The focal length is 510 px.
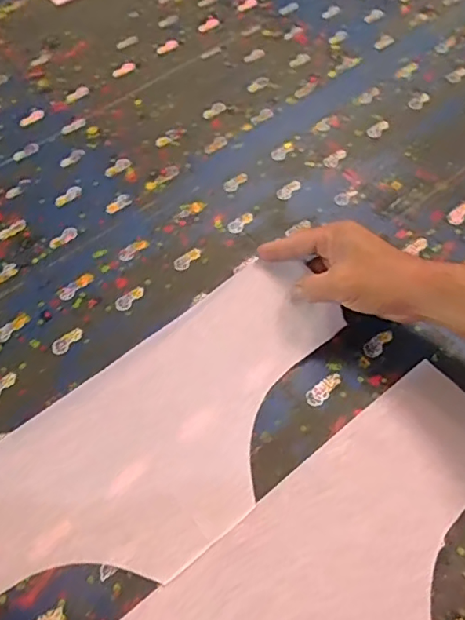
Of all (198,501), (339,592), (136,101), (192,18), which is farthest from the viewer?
(192,18)

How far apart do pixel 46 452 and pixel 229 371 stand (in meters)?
0.18

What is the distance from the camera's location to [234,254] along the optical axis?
22.22 inches

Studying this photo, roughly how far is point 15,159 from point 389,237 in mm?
471

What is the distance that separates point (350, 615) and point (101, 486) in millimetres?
225

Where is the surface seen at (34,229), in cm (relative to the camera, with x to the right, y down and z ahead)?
(-23.0, -9.3, 58.9)

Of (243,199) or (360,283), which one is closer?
(360,283)

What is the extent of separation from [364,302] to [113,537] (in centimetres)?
29.1

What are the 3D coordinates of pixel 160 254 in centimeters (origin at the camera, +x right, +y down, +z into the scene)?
(-8.0, -6.1, 56.5)

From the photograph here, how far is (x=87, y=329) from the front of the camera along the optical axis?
20.32 inches

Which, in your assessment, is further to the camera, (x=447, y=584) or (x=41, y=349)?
(x=41, y=349)

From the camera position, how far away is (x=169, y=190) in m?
0.62

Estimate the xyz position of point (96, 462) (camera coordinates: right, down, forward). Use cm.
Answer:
(-12.2, 13.6, 44.5)

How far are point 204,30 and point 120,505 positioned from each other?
2.269 feet

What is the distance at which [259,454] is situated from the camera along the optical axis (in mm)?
444

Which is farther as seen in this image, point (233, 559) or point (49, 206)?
point (49, 206)

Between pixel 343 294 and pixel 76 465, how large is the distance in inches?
11.05

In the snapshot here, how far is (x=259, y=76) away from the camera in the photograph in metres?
0.72

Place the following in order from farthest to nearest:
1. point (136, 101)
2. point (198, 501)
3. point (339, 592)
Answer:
1. point (136, 101)
2. point (198, 501)
3. point (339, 592)

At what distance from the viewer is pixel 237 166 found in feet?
2.07

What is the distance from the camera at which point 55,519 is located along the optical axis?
1.381 ft

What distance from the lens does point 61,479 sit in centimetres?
43.6

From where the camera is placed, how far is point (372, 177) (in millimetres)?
619
